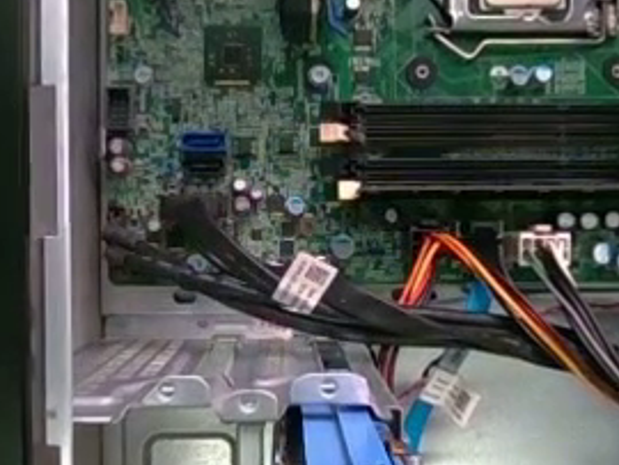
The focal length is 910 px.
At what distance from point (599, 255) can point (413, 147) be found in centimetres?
8.1

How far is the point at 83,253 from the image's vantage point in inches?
11.67

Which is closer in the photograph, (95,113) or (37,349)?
(37,349)

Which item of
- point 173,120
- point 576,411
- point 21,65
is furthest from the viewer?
point 576,411

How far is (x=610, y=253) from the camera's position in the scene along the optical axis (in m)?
0.344

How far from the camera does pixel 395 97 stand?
1.129ft

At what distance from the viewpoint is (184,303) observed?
351 mm

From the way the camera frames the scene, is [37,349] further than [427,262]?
No

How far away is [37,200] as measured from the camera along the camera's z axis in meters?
0.189

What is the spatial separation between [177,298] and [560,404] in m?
0.159

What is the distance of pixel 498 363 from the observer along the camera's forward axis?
0.364 meters

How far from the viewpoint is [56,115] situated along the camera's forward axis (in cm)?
19.1

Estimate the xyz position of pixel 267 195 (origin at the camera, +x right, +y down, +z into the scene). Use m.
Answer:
(-0.016, -0.014, 0.342)

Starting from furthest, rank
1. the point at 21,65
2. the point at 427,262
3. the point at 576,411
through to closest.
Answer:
the point at 576,411
the point at 427,262
the point at 21,65

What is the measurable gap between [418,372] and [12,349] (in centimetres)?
16.5

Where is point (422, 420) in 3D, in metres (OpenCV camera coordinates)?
(0.039, 0.064, 0.311)

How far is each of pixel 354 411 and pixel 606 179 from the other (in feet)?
0.613

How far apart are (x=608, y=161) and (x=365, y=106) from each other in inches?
3.66

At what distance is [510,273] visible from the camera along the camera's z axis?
33.3 cm

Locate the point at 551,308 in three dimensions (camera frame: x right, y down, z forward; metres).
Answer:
(0.084, 0.026, 0.318)

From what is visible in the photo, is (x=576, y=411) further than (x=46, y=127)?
Yes

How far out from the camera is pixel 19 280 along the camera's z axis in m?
0.185

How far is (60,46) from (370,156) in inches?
6.31
